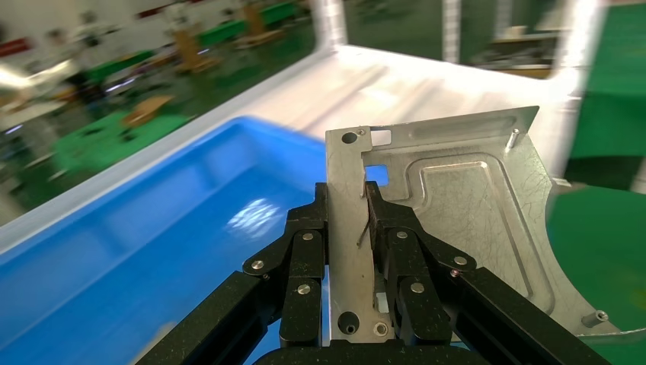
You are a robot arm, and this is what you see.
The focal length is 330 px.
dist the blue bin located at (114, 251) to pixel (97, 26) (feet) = 13
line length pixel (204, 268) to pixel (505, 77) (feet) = 2
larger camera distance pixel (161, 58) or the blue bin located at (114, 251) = pixel (161, 58)
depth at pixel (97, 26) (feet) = 10
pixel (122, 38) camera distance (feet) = 11
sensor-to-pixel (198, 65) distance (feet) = 12
